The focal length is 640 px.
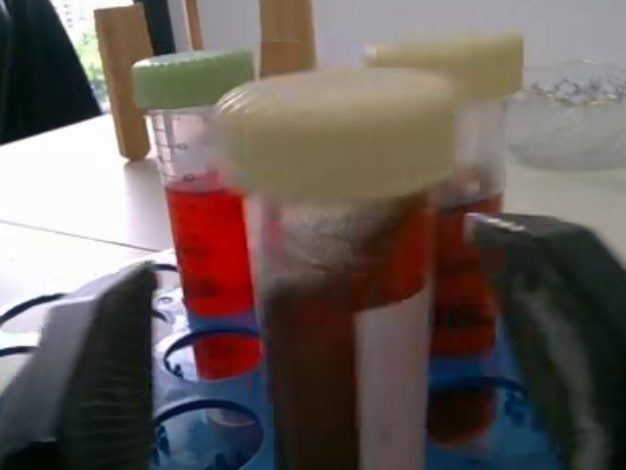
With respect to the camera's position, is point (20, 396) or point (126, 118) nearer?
point (20, 396)

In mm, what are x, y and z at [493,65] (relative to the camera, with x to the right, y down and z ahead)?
(37, -35, 135)

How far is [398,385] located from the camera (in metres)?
0.10

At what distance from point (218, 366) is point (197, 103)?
0.07m

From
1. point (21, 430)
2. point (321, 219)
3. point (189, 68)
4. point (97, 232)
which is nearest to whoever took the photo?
point (21, 430)

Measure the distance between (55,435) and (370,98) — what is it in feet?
0.18

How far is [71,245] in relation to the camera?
1.224 feet

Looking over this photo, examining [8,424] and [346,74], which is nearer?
[8,424]

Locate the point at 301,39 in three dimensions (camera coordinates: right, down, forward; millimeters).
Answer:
(-11, -169, 552)

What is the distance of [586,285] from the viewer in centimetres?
7.7

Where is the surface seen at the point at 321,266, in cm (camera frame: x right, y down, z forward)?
(0.1, 0.5, 9.4)

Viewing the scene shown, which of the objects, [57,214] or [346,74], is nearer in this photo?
[346,74]

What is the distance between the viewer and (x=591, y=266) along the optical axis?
8.0cm

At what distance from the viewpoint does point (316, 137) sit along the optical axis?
8.1cm

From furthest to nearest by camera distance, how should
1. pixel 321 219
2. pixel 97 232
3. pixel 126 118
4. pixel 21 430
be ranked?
pixel 126 118
pixel 97 232
pixel 321 219
pixel 21 430

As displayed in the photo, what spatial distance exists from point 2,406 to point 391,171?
0.176 feet

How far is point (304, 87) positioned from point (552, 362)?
4.9 cm

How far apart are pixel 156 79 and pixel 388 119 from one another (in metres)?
0.10

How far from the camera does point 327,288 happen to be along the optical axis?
0.10m

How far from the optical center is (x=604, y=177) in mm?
435

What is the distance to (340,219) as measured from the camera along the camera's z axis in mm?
87

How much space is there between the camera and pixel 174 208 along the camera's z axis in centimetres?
18.8
